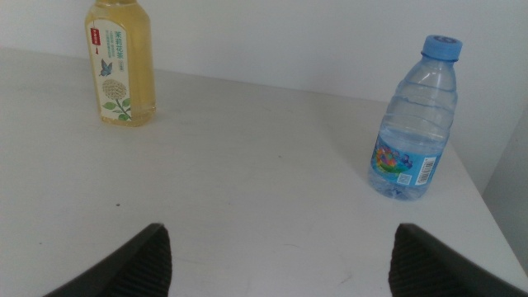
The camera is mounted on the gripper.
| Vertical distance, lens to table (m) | 0.244 |
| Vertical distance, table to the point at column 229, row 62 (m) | 0.031 |
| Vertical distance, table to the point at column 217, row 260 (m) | 0.000 |
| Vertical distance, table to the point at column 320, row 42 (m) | 0.087 |
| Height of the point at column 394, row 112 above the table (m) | 0.095 |
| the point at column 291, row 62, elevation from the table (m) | 0.047 |
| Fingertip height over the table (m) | 0.156 |
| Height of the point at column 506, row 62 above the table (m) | 0.097 |
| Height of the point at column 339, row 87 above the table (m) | 0.016 |
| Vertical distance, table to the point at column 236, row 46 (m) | 0.061 |
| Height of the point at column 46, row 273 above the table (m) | 0.000 |
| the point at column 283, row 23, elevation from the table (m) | 0.107 |
